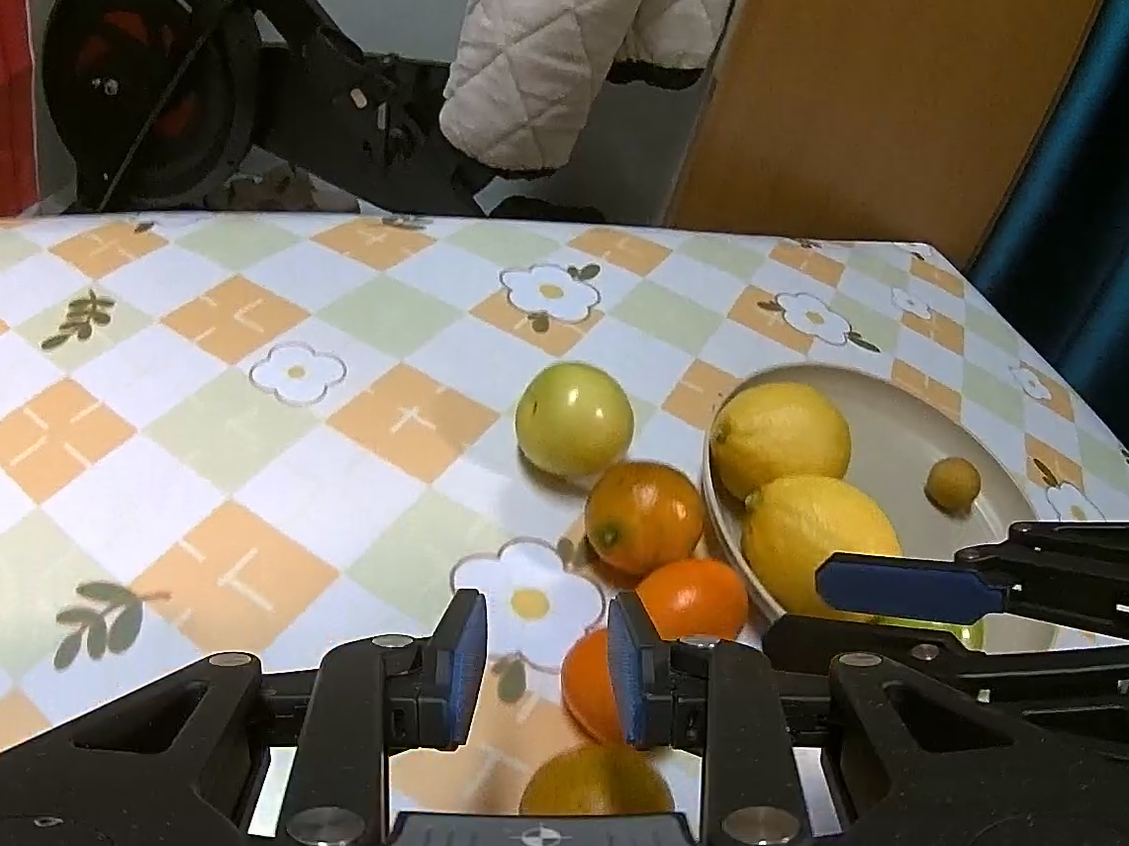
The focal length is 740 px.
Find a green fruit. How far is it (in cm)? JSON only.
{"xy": [573, 414], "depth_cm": 28.2}
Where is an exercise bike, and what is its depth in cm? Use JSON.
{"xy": [161, 74], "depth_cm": 93.6}
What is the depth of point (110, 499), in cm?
24.5
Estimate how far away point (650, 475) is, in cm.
26.4
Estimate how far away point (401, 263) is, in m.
0.40
